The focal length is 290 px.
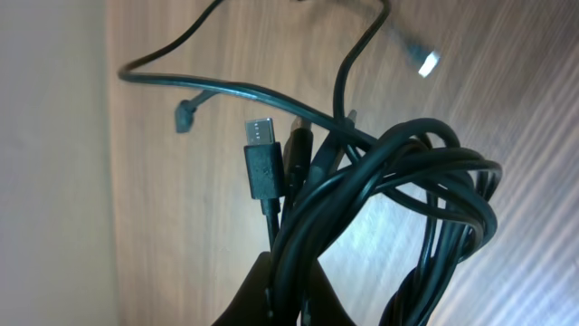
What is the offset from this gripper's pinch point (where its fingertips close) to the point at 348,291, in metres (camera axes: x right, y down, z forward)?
(0.064, 0.103, 0.220)

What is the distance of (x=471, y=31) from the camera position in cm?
20.3

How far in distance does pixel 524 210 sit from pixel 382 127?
12.0 cm

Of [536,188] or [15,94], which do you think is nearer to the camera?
[536,188]

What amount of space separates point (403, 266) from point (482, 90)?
167 millimetres

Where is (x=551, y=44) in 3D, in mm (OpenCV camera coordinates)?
(165, -75, 184)

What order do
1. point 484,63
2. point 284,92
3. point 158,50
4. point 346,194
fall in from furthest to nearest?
point 158,50 > point 284,92 > point 484,63 > point 346,194

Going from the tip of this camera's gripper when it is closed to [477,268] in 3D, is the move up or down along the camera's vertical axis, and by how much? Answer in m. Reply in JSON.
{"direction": "down", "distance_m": 0.053}

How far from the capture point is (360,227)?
0.29m

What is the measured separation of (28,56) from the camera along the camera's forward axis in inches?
14.63

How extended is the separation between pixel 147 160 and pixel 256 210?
209 mm

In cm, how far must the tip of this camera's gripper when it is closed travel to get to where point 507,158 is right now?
20.0

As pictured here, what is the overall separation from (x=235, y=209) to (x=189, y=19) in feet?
0.76

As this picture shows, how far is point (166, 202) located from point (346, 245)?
28.9 cm

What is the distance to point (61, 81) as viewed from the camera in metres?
0.41

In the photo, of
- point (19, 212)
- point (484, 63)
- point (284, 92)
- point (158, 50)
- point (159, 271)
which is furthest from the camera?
point (159, 271)

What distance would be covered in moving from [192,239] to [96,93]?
27.3cm

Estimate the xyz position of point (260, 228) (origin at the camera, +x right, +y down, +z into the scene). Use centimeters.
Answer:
(-3.7, 7.9, 36.0)

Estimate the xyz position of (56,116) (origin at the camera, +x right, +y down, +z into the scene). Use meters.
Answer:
(-0.339, -0.069, 0.422)

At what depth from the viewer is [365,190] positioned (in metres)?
0.08

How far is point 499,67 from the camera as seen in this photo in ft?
0.66

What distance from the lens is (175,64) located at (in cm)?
36.4

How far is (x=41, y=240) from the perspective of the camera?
1.524 ft

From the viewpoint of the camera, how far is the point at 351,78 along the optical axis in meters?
0.26

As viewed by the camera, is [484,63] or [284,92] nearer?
[484,63]

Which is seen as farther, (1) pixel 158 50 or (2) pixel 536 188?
(1) pixel 158 50

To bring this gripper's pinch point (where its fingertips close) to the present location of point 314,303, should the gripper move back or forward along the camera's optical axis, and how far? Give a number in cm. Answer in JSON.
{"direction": "back", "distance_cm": 3.3}
